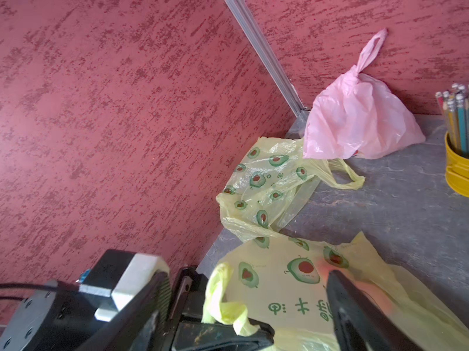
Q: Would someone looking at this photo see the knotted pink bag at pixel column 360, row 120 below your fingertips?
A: no
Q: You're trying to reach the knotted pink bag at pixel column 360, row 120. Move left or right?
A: right
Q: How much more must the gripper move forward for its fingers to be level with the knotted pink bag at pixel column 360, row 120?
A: approximately 36.7 cm
